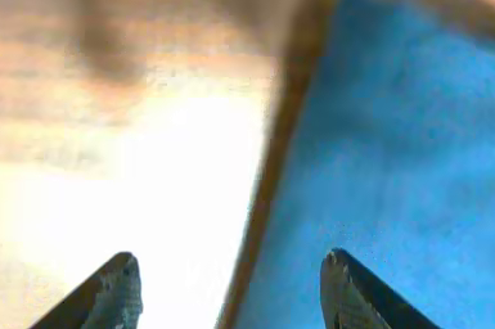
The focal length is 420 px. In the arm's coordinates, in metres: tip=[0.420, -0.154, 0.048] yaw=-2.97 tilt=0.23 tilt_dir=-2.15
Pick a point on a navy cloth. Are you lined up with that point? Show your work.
Navy cloth: at (462, 172)
Spot straight below the gripper: (205, 178)
Offset right in the picture ≈ 0.094 m
Offset up in the picture ≈ 0.000 m
Picture right, in the arm's axes = (cos(yaw), sin(yaw)) = (cos(-2.97), sin(-2.97)) = (-0.985, -0.171)
Picture up, in the arm's axes = (-sin(yaw), cos(yaw)) = (0.171, -0.985)
Move = offset right × picture right + offset up × picture up = 0.094 × (-0.985, -0.171) + 0.000 × (0.171, -0.985) = (-0.093, -0.016) m
Goal = tip + move = (0.420, -0.154) + (-0.093, -0.016) = (0.327, -0.170) m
Distance to move = √((-0.093)² + (-0.016)²) = 0.094 m
Lined up (within 0.02 m)? 0.094 ≥ 0.02, so no
